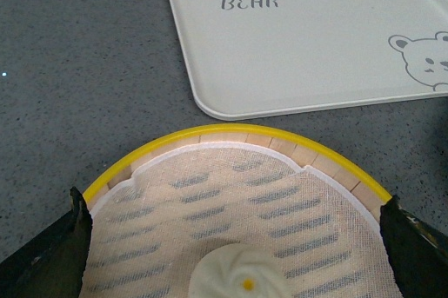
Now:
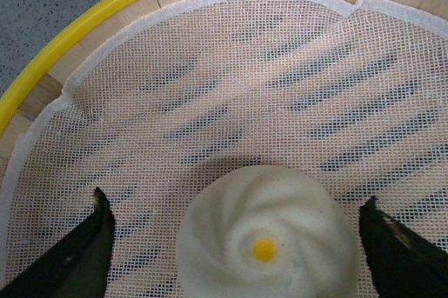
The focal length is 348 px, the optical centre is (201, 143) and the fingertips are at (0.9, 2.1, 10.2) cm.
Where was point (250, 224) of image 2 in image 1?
[242, 270]
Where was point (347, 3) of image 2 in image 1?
[299, 166]
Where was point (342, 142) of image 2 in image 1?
[287, 242]
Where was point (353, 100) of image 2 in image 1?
[295, 219]
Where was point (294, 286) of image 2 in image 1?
out of view
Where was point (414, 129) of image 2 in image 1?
[325, 242]
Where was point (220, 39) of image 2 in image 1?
[226, 167]
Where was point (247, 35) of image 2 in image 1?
[241, 168]
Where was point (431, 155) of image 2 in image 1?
[333, 258]
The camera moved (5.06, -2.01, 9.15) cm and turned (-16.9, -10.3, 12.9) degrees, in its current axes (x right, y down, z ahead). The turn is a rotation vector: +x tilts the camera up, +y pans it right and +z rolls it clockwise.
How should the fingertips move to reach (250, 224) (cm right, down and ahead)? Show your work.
Same point in image 1: (242, 270)
Lens distortion: small
Corrected for the turn = (242, 270) rotated by (16.9, 10.3, -12.9) degrees = (319, 147)
Shift in y = 147 - 224 = -77 px
Pixels from centre = 147 - 143 = 4 px
Depth = (focal length · move down - pixels from centre · move ahead) / shift = (348 · (-2.01) - 4 · 9.15) / (-77) = (-699.48 - 36.6) / (-77) = -736.08 / (-77) = 9.6 cm
Right of the camera = (x - centre x) · depth / focal length = (250 - 201) · 9.6 / 348 = 1.4 cm
Down from the camera = (y - centre y) · depth / focal length = (224 - 143) · 9.6 / 348 = 2.2 cm
From the fingertips = (right, down, depth) - fingertips = (1.4, 2.2, 9.6) - (0.9, 2.1, 10.2) = (0.5, 0.1, -0.6) cm
If I closed now, would that point be between the fingertips? yes
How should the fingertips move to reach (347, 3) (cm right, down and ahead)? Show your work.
Same point in image 1: (299, 166)
Lens distortion: small, but the shift is too small to rely on once the turn is undone
Estimated depth ≈ 13.8 cm
Right of the camera = (x - centre x) · depth / focal length = (347 - 201) · 13.8 / 348 = 5.8 cm
Down from the camera = (y - centre y) · depth / focal length = (3 - 143) · 13.8 / 348 = -5.6 cm
From the fingertips = (right, down, depth) - fingertips = (5.8, -5.6, 13.8) - (0.9, 2.1, 10.2) = (4.9, -7.7, 3.6) cm
If I closed now, would that point be between the fingertips? no
